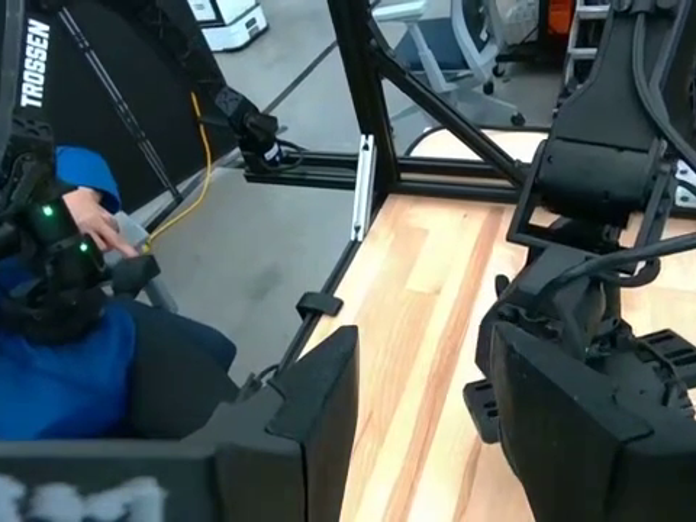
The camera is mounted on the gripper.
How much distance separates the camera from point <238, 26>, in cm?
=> 351.3 centimeters
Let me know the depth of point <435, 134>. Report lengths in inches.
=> 31.2 inches
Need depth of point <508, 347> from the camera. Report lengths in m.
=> 0.090 meters
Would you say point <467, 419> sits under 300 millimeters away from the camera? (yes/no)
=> no
